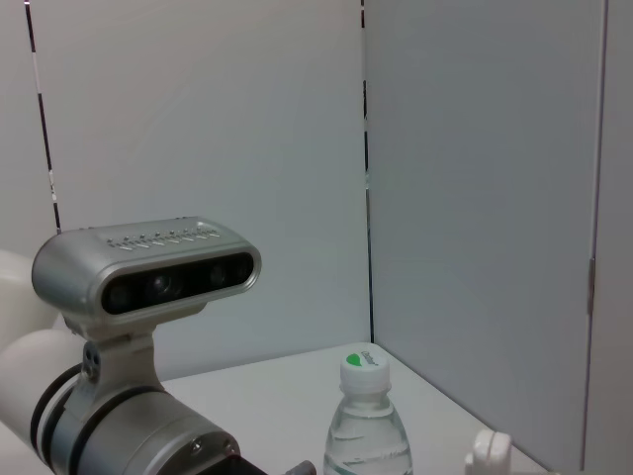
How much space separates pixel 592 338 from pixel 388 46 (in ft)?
1.415

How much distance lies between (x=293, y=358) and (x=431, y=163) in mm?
342

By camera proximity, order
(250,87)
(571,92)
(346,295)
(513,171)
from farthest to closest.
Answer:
(346,295)
(250,87)
(513,171)
(571,92)

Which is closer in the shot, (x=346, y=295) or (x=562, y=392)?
(x=562, y=392)

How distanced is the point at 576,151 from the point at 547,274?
0.112m

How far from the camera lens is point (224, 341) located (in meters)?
0.827

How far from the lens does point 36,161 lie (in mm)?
706

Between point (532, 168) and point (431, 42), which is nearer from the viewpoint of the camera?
point (532, 168)

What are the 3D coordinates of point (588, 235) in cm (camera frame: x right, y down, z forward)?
(21.4, -0.3, 48.6)

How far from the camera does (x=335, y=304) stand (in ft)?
2.852

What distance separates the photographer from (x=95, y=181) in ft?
2.400

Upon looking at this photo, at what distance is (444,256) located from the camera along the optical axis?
0.686 meters

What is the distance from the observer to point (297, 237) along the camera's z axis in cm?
83.0

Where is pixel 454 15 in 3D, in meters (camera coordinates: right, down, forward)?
(0.133, -0.228, 0.614)

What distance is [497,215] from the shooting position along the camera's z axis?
23.16 inches

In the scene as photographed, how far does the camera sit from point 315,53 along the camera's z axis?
786 millimetres

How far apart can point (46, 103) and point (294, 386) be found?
448 millimetres
